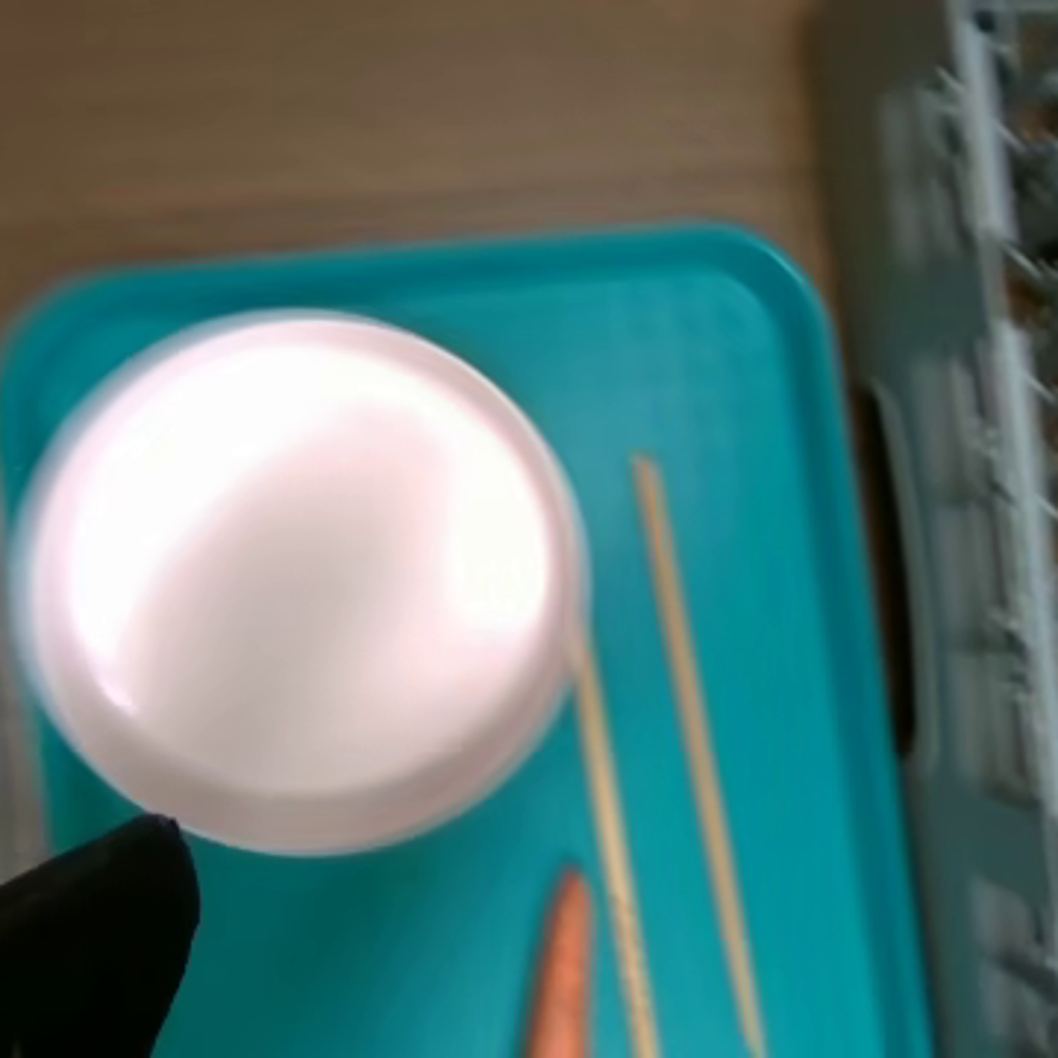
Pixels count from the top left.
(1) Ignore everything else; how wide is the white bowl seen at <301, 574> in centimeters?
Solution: 18.8 cm
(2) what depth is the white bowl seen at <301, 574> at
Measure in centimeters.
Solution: 34.5 cm.
